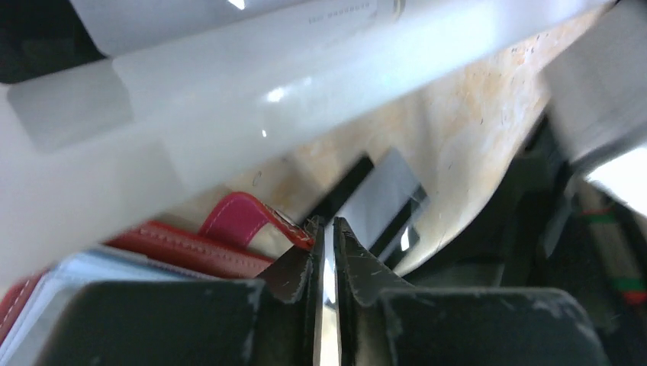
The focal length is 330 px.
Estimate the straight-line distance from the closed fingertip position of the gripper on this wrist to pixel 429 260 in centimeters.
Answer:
6.1

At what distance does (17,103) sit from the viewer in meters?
0.08

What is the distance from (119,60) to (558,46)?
0.25 meters

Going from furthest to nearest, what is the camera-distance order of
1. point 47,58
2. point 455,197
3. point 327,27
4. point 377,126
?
point 455,197
point 377,126
point 327,27
point 47,58

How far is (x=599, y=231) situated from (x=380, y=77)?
0.09 m

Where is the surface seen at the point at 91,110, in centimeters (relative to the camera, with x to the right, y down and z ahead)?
(-6.4, -1.9, 8.8)

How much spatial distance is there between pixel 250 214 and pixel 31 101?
0.07 metres

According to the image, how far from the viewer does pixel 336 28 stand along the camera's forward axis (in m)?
0.12

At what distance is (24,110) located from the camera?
0.267 feet

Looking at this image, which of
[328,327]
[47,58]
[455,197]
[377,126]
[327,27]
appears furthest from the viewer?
[455,197]

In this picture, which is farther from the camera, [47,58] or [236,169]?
[236,169]

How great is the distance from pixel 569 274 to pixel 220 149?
0.13 m

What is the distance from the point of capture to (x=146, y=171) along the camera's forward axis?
98 millimetres

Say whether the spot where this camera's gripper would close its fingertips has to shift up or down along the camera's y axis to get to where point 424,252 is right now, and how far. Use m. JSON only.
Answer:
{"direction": "down", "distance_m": 0.026}

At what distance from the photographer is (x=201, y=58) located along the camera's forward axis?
0.10 metres

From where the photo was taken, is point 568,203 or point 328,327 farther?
point 328,327

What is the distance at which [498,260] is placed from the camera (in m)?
0.15

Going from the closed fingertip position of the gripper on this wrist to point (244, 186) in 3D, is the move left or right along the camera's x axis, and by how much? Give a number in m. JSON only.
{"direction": "left", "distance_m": 0.032}

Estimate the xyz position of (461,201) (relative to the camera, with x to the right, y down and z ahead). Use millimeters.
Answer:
(87, 12, 216)

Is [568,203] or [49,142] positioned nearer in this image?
[49,142]

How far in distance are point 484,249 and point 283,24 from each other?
0.12 meters

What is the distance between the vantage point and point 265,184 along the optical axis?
0.13 meters

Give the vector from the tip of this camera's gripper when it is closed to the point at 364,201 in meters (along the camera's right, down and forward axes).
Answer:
(0.018, -0.010, 0.016)

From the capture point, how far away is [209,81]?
100mm

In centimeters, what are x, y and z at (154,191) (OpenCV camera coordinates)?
(-5.4, 0.2, 10.2)

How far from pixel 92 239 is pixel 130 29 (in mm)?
61

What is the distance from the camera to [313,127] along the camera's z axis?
12.5cm
